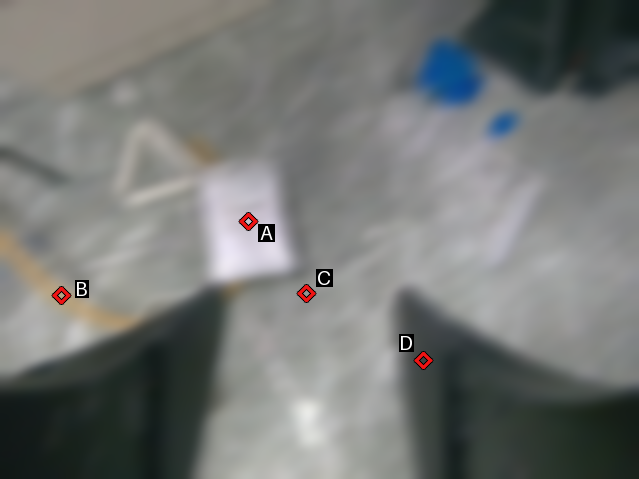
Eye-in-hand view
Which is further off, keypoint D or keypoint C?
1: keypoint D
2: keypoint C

2

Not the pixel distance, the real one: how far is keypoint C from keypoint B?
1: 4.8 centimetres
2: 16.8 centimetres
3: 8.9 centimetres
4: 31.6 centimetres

2

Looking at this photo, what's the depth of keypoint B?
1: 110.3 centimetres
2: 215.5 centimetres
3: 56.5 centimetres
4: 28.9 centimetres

4

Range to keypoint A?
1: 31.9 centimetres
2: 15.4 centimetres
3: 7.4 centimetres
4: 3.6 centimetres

1

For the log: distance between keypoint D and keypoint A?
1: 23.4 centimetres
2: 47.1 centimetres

1

